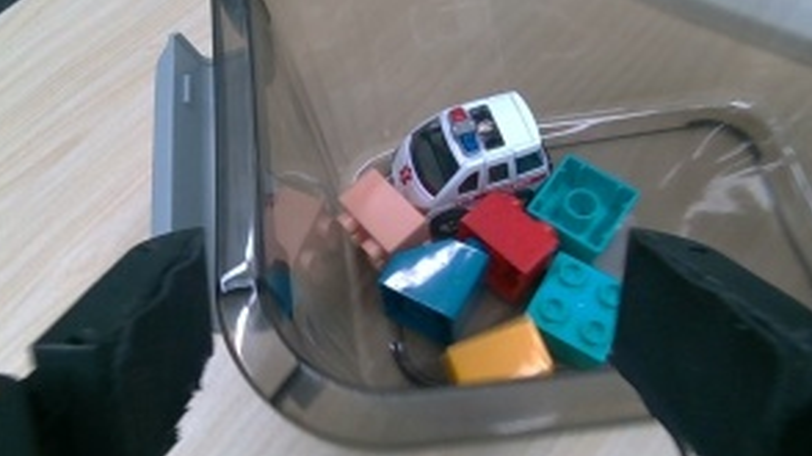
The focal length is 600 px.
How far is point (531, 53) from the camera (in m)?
0.300
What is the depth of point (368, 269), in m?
0.259
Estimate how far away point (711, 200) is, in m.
0.257
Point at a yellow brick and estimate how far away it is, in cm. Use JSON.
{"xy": [504, 355], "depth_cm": 20.3}
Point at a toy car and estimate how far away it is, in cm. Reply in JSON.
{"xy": [468, 156], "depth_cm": 23.0}
